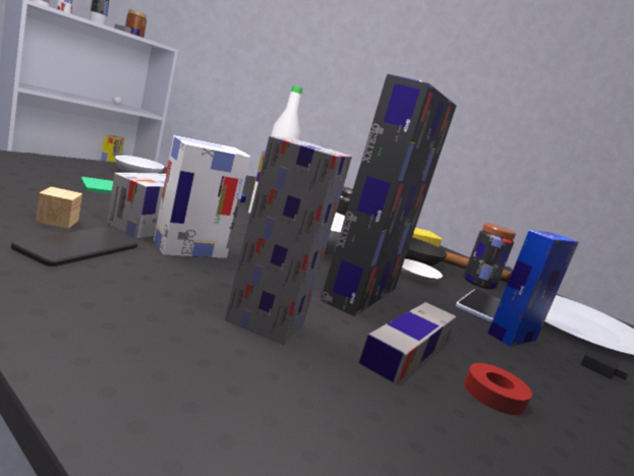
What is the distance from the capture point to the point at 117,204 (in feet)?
2.30

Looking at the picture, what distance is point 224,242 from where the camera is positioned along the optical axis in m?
0.70

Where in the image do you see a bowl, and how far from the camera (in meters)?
[420,270], 0.915 meters

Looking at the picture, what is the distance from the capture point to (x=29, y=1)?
1542 millimetres

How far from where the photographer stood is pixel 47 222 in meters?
0.65

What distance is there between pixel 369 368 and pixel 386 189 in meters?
0.22

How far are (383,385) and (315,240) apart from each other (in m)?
0.17

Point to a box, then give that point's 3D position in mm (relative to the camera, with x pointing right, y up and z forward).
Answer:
[532,287], at (307, -70, 657)

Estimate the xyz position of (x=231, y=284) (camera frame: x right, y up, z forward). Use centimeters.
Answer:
(-11.4, -6.2, 62.3)

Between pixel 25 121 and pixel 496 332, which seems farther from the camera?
pixel 25 121

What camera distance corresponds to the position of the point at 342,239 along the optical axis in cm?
62.5

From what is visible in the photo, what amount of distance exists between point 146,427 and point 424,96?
455mm

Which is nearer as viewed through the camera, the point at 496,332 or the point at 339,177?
the point at 339,177

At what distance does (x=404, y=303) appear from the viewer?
73.5 centimetres

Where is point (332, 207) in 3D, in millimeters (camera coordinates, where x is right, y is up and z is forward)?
(17, 33, 503)

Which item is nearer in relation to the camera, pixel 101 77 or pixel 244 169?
pixel 244 169

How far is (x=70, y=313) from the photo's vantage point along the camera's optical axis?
1.474ft

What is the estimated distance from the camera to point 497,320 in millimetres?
696

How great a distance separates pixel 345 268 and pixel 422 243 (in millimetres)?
470
